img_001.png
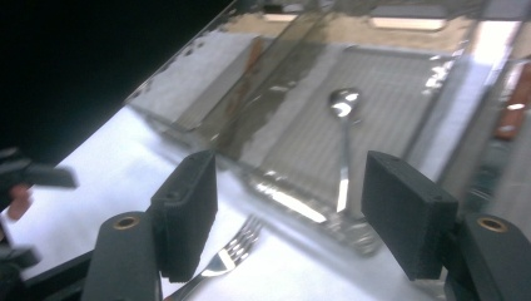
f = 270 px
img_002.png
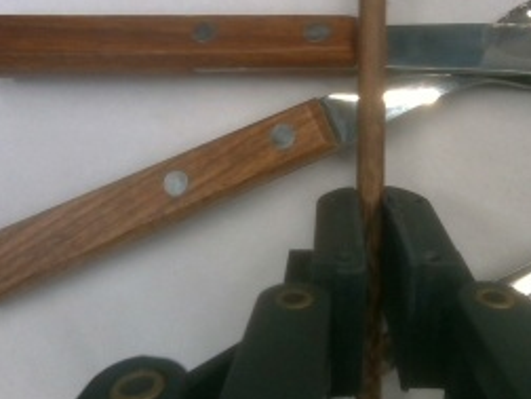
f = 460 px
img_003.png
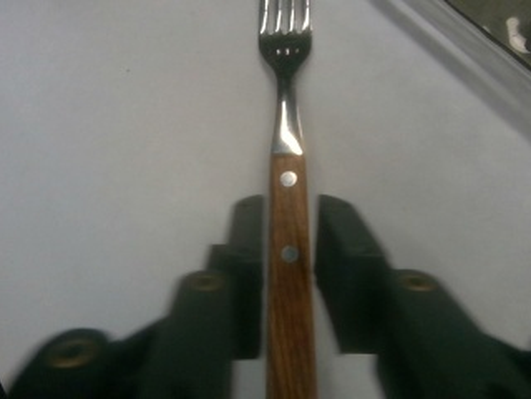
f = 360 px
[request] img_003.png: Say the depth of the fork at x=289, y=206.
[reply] Maybe 0.111 m.
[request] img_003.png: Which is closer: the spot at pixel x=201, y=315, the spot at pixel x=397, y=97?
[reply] Going with the spot at pixel x=201, y=315.
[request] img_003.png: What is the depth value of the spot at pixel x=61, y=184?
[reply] Its depth is about 0.147 m.
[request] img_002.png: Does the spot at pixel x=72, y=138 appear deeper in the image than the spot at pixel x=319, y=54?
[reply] yes
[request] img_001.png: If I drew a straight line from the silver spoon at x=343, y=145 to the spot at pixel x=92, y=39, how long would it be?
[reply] approx 0.573 m
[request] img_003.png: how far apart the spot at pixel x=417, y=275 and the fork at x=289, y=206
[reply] Around 0.047 m, point to point.
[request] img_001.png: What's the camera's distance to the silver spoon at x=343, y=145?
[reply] It's about 0.290 m away.
